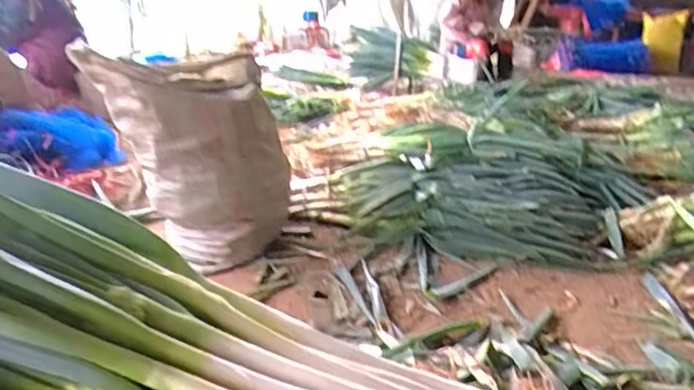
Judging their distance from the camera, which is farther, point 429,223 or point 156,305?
point 429,223

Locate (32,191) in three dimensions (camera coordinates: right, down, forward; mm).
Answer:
(-362, -4, 675)

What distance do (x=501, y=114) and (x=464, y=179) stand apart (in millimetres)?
578

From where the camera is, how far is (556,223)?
5.700 ft

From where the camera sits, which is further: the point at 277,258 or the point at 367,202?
the point at 367,202

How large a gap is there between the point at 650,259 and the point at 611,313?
1.141 feet

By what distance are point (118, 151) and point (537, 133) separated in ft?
5.004

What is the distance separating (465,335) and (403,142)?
97.8 centimetres

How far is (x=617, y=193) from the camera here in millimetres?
2054

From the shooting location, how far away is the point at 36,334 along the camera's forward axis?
501 mm

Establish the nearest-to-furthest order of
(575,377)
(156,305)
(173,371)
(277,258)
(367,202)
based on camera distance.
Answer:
(173,371) → (156,305) → (575,377) → (277,258) → (367,202)

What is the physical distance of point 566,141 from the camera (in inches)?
83.58

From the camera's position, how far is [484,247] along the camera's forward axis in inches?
67.56

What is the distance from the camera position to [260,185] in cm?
162.9

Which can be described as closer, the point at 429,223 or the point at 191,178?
the point at 191,178

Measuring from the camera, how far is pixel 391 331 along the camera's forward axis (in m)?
1.331

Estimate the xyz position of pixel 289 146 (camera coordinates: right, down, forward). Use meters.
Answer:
(-0.255, -0.217, 2.615)

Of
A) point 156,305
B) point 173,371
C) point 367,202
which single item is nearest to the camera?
point 173,371

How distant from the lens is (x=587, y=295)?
5.043 feet

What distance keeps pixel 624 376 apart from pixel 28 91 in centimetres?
210.2

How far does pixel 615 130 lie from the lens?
2.704 metres

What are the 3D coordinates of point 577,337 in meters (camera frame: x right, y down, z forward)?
(0.531, 0.329, 1.351)

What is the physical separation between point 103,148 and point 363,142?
922mm
